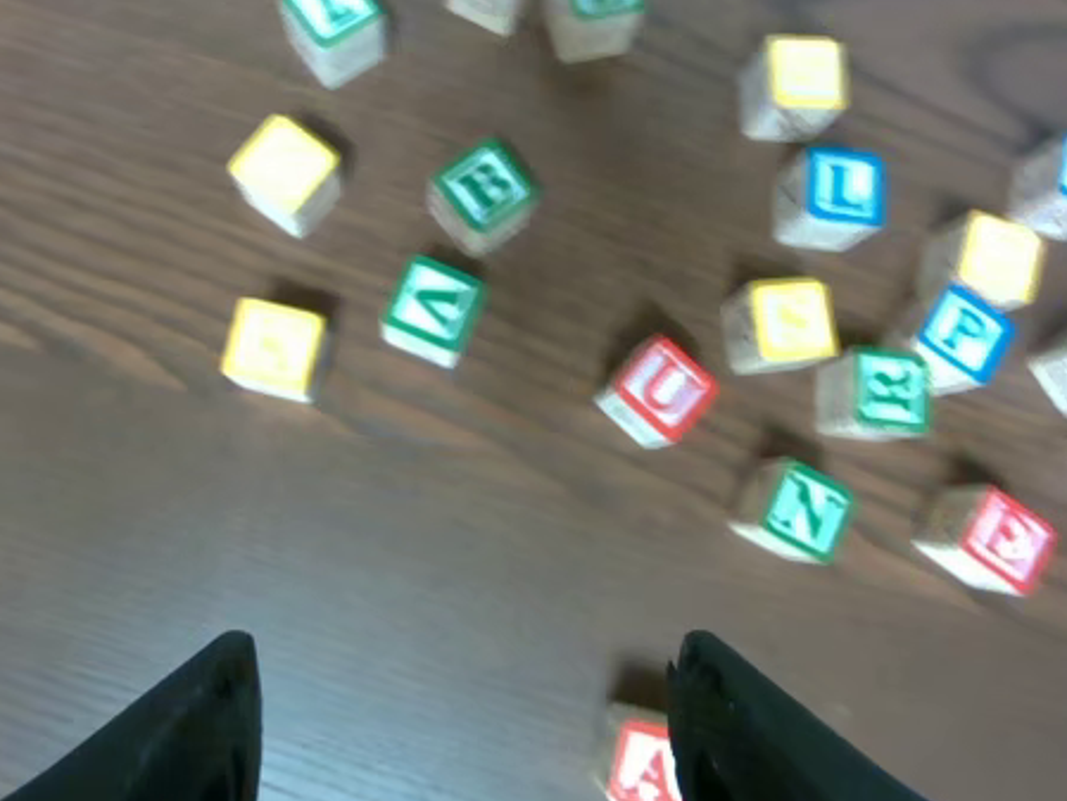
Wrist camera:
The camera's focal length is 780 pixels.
Q1. Pretend the robot grabs the blue-lettered block seen at (830, 188) and brings it to the cube seen at (657, 395). Does the gripper carry it left or right in the frame?
(A) left (B) right
A1. (A) left

Q2. Would the cube seen at (657, 395) turn out too wide for fingers spreading to 80 millimeters?
(A) No (B) Yes
A2. (A) No

Q3. To land on the cube seen at (657, 395), should the blue-lettered block seen at (830, 188) move up or down on screen?
(A) up (B) down
A3. (B) down

